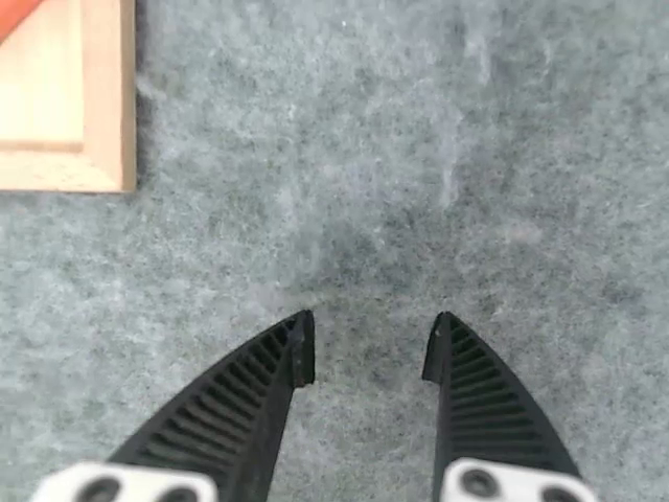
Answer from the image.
Compare the depth of the spot at 114,407 and the spot at 547,431; which is closer to the camera? The spot at 547,431
Q: distance between the spot at 605,68 and the spot at 547,431? 10.2 cm
If I'm looking through this camera, how far away is the spot at 89,109? 11.8 cm
Between the spot at 348,328 and the spot at 102,40, what's the distance? 9.7 cm
